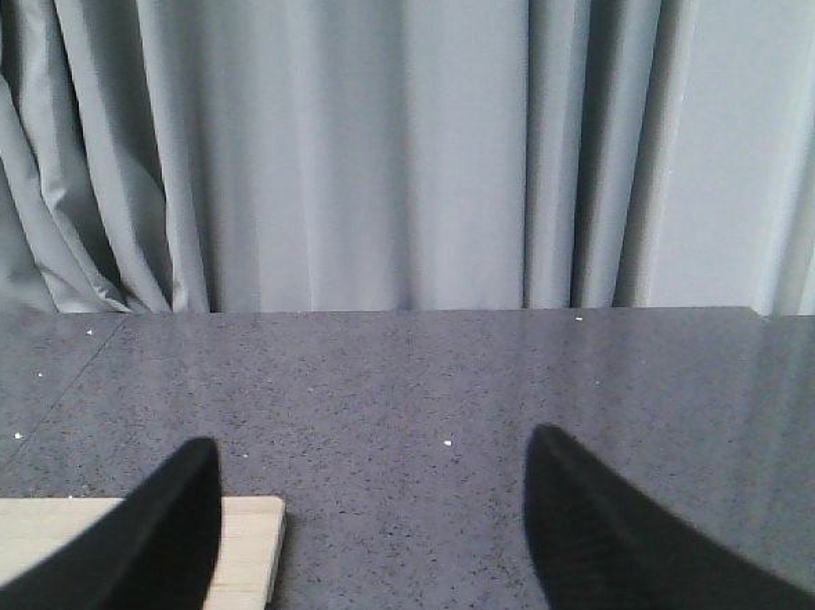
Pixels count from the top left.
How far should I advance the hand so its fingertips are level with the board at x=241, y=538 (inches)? 9.1
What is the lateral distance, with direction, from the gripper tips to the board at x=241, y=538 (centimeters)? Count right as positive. -7.8
